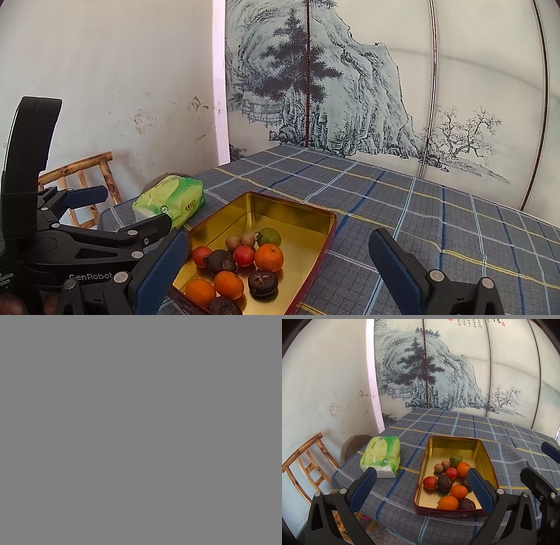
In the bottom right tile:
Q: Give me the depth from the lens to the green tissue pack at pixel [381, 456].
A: 26 centimetres
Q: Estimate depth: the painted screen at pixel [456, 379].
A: 68 centimetres
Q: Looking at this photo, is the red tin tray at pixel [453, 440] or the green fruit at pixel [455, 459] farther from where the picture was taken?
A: the red tin tray
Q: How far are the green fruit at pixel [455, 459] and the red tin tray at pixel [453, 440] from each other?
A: 8 centimetres
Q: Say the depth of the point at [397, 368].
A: 75 centimetres
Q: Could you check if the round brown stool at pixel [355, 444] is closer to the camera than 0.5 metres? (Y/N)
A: N
